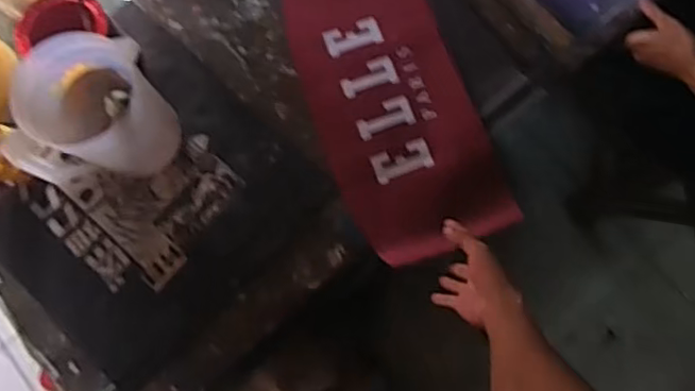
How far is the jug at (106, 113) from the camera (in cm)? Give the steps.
Edge pixels: (9, 112), (176, 112)
Real size ~ 20.7 cm
Size in the image = 176 - 9 = 167 px
Focal length ~ 650 px
Distance from the camera = focal length * real size / size in the image = 650 * 20.7 / 167 = 80.6 cm
